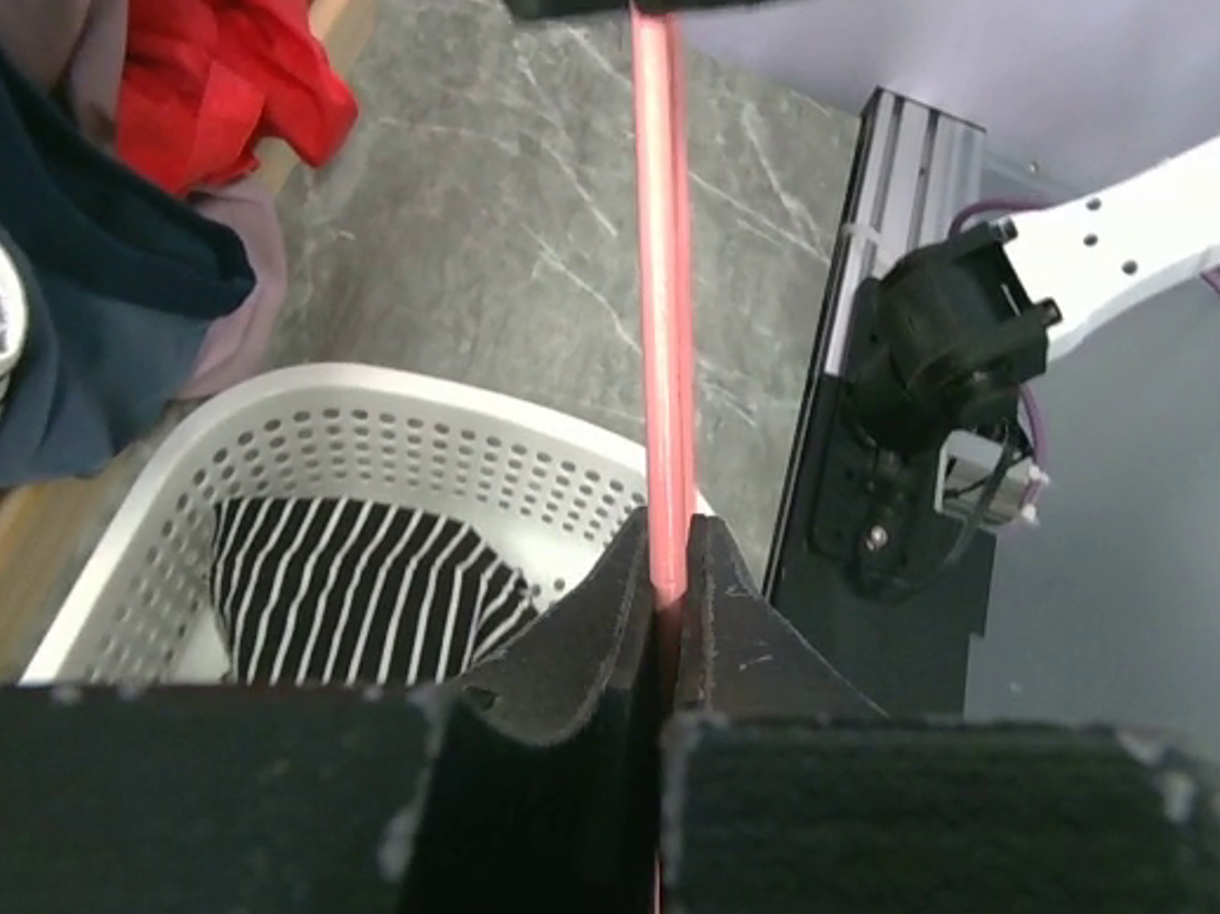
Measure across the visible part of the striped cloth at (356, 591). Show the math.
Physical size ≈ 11.8 cm
Edge pixels: (213, 591), (531, 591)
Size in the image = 531 − 213 = 318 px
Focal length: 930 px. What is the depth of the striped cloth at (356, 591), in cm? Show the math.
Depth = focal length × physical size / size in the image = 930 × 11.8 / 318 = 34.5 cm
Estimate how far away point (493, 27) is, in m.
0.623
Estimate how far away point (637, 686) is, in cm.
8.0
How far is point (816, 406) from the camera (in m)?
0.551
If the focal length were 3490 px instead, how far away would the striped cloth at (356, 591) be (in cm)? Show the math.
Depth = focal length × physical size / size in the image = 3490 × 11.8 / 318 = 129.5 cm
